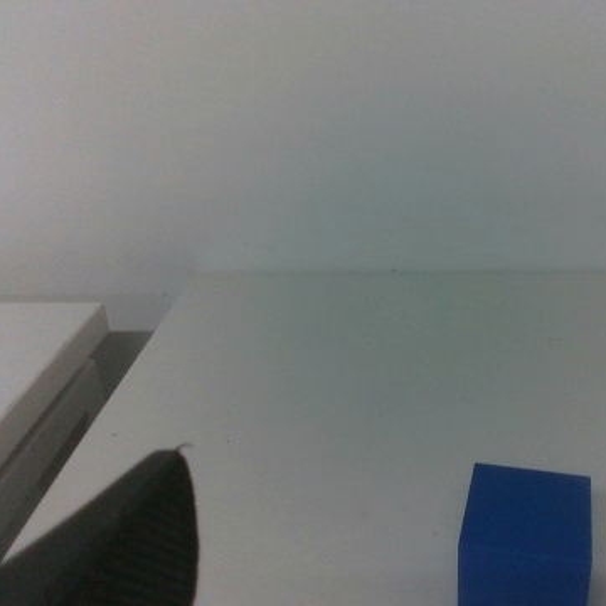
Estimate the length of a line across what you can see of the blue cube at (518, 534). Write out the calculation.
True span ≈ 5.0 cm
Opposite edges: (460, 534), (591, 534)
Span in the image = 591 − 460 = 131 px
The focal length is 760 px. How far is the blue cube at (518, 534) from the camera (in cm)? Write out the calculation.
Distance = focal length × true span / span in the image = 760 × 5.0 / 131 = 29.0 cm
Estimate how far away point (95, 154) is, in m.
0.60
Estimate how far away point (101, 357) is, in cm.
61.3
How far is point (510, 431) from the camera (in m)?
0.44
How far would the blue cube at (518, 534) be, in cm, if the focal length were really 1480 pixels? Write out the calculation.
Distance = focal length × true span / span in the image = 1480 × 5.0 / 131 = 56.5 cm
